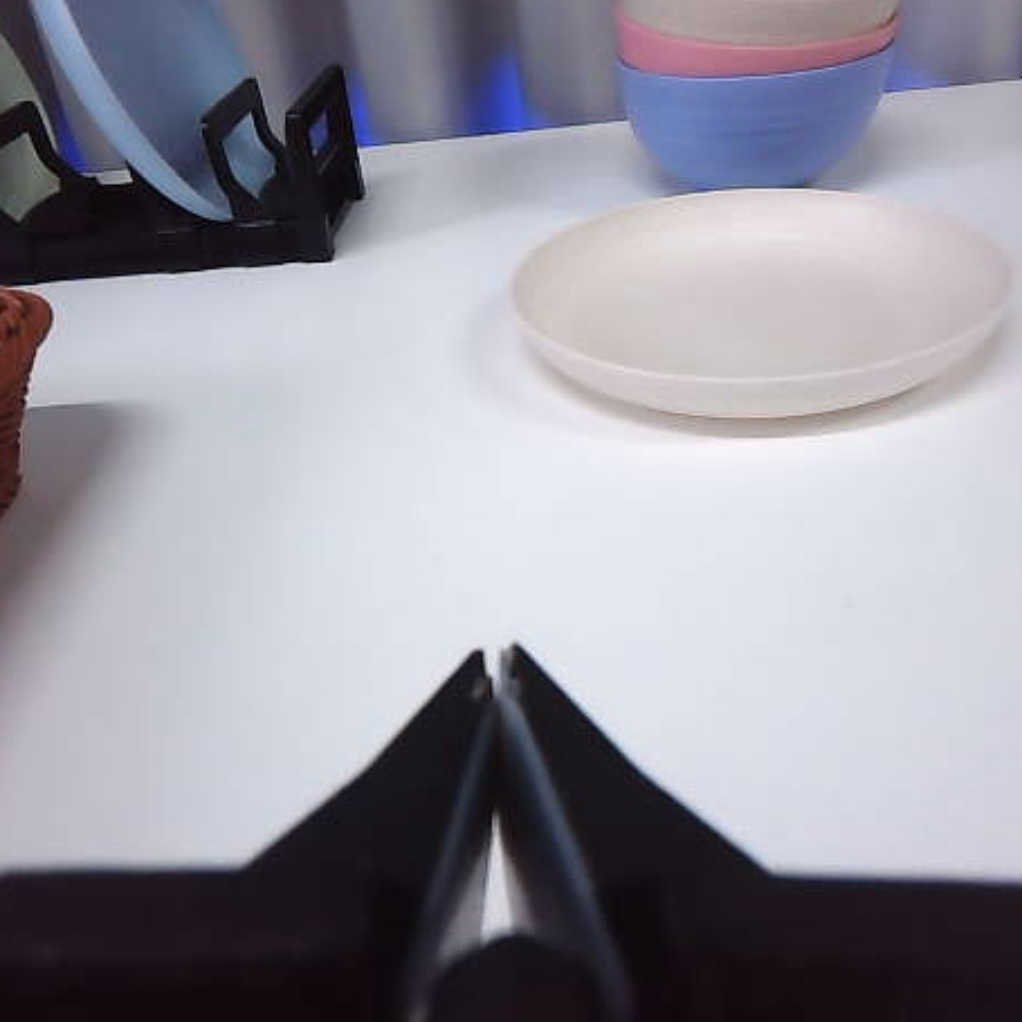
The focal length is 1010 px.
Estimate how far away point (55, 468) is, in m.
0.402
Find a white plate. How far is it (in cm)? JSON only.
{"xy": [737, 304], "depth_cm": 45.1}
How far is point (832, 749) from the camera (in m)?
0.248
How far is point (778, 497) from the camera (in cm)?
33.6
